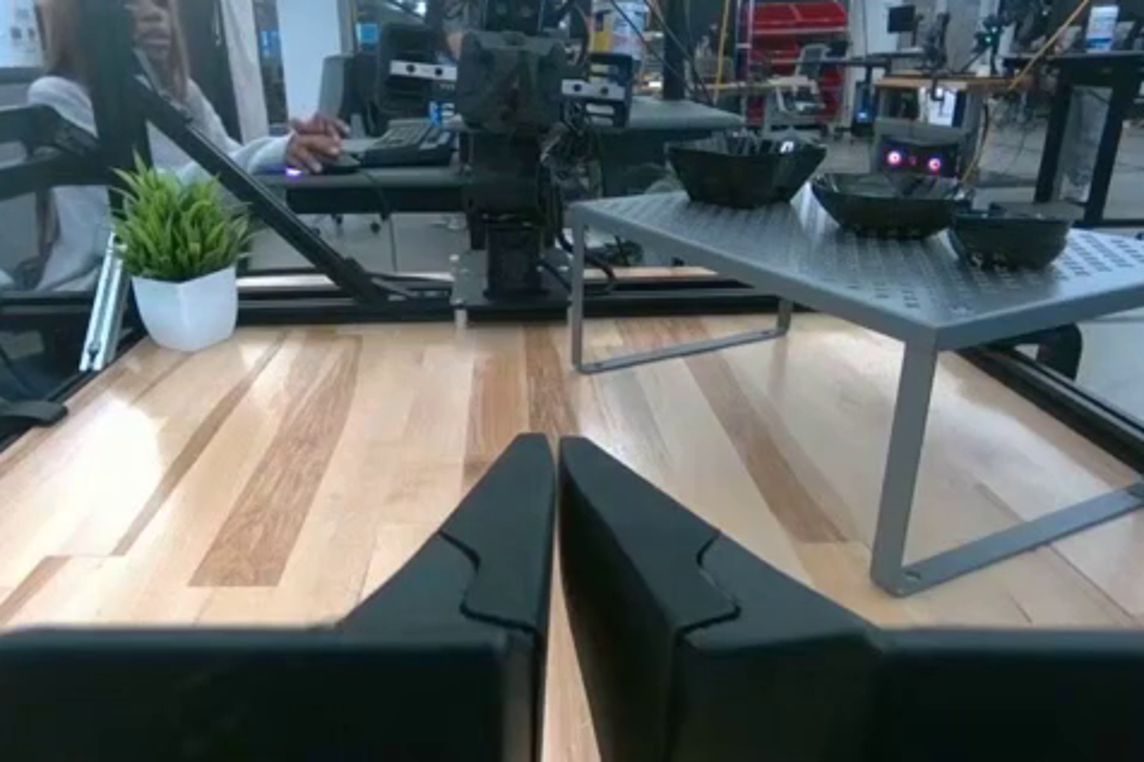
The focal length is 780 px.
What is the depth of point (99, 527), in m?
0.439
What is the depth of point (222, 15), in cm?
355.0
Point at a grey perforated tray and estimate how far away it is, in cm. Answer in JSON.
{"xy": [897, 284], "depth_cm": 37.4}
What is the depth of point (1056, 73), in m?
3.531
